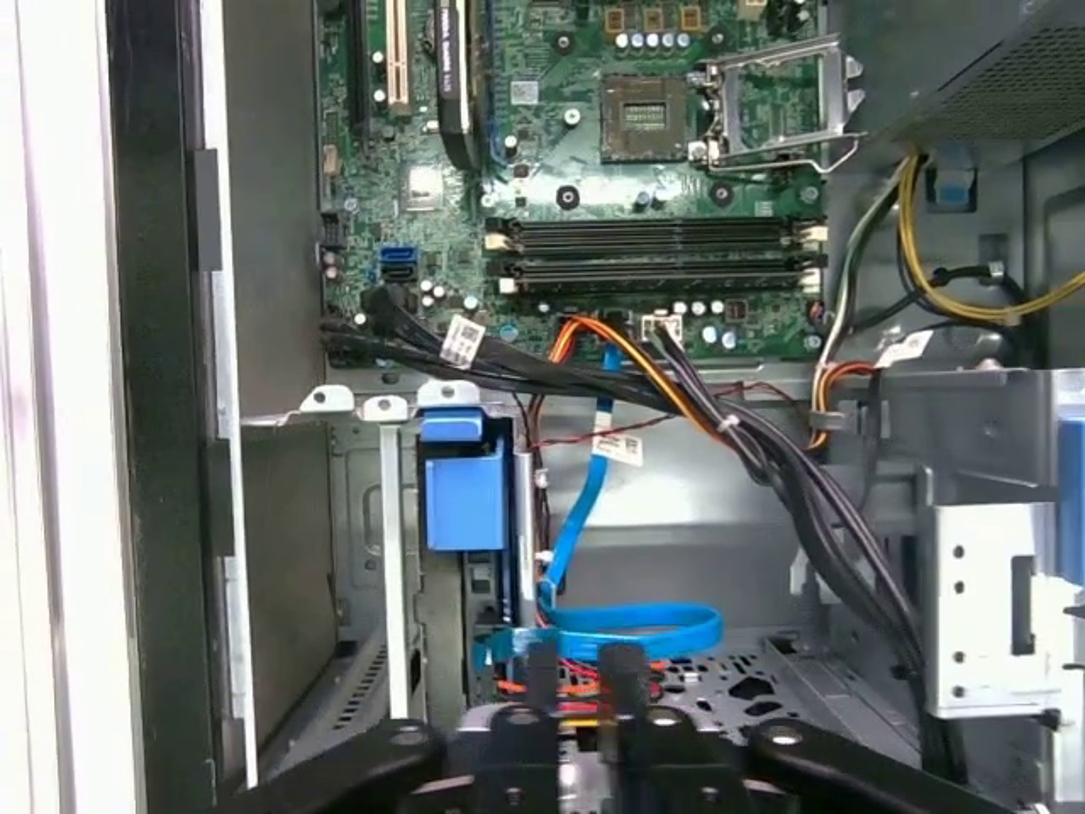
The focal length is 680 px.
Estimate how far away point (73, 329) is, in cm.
34.7
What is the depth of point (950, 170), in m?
0.334
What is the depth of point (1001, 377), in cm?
20.3
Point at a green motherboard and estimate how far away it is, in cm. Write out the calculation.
Pixel: (570, 204)
Opposite edges: (321, 179), (821, 179)
Size in the image = 821 - 321 = 500 px
Physical size ≈ 24.4 cm
Depth = focal length * physical size / size in the image = 680 * 24.4 / 500 = 33.2 cm
